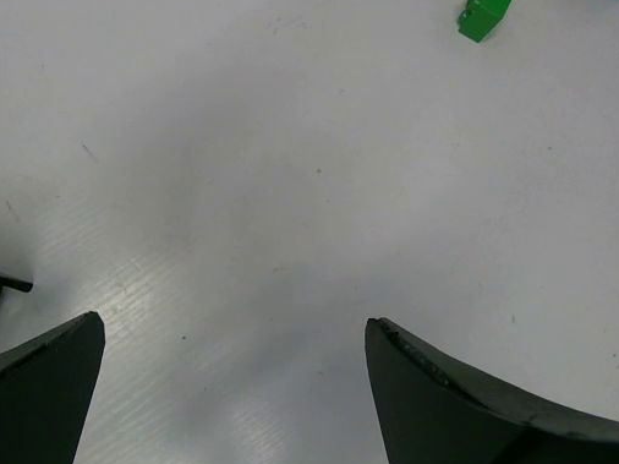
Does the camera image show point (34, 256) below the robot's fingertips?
No.

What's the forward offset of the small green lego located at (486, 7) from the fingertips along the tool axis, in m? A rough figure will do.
0.28 meters.

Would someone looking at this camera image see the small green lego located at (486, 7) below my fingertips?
No.

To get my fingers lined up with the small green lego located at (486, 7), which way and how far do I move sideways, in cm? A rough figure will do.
Right by 17 centimeters.

